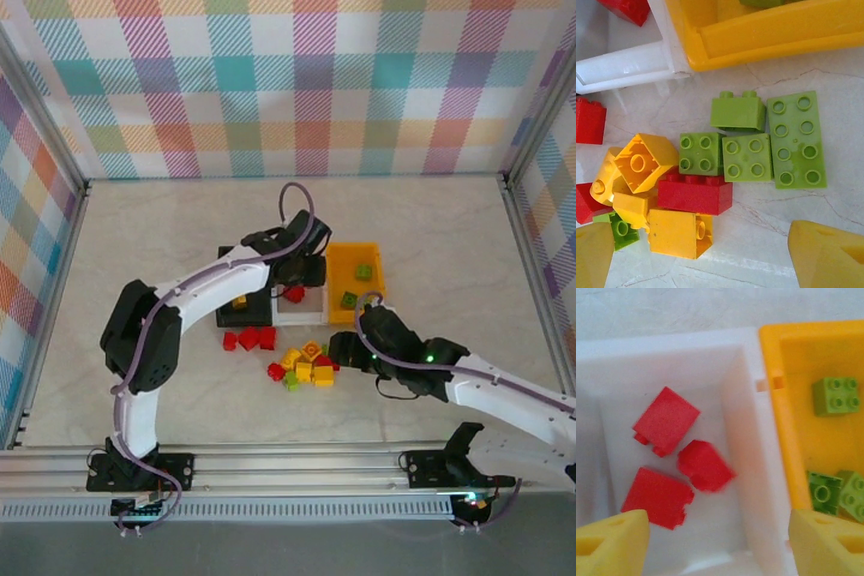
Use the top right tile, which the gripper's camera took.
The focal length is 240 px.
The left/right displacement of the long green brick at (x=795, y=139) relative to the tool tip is 6.3 cm right.
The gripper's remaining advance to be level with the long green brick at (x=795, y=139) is 7.2 cm.
